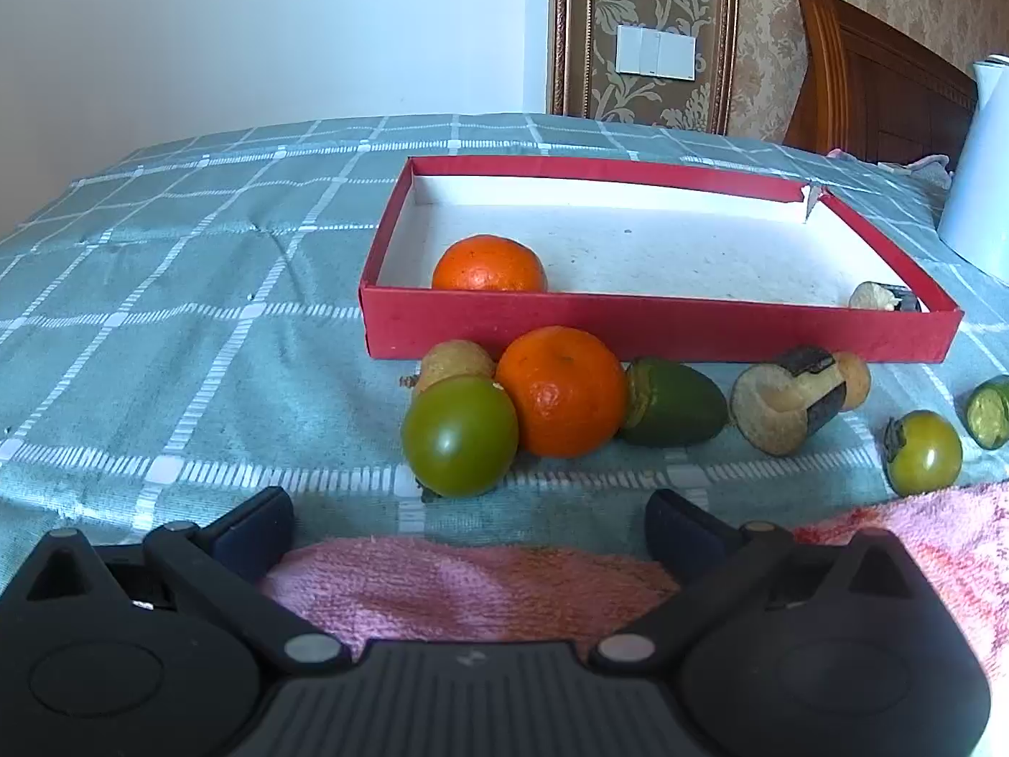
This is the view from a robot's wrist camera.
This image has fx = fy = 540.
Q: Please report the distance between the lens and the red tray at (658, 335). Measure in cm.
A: 20.4 centimeters
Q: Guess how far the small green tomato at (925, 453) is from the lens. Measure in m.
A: 0.137 meters
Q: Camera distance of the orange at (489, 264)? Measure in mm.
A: 201 millimeters
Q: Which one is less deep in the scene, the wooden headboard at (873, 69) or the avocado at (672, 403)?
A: the avocado
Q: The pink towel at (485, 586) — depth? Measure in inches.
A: 4.6 inches
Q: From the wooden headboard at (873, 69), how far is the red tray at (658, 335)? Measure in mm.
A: 1336 millimeters
